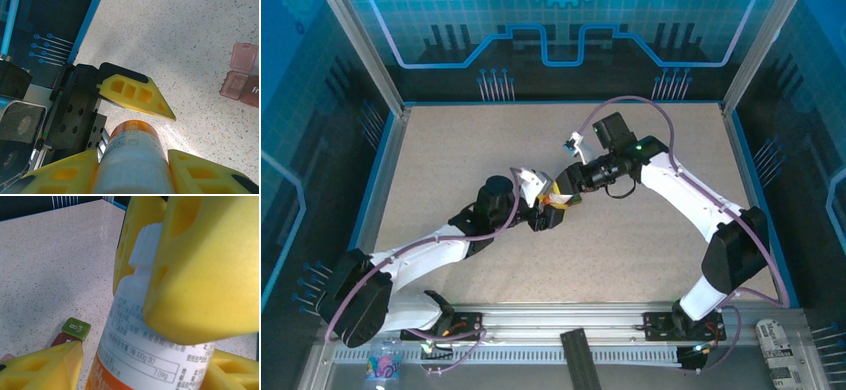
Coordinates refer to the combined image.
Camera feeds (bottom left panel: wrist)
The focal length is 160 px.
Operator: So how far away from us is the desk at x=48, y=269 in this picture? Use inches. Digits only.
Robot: 14.0
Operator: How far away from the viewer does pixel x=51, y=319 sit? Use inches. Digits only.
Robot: 11.0
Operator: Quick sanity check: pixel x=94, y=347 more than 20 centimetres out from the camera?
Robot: Yes.
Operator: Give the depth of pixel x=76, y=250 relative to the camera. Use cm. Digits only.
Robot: 42.1
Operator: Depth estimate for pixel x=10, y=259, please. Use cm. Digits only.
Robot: 34.9
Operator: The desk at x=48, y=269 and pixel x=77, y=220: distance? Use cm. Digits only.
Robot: 26.1
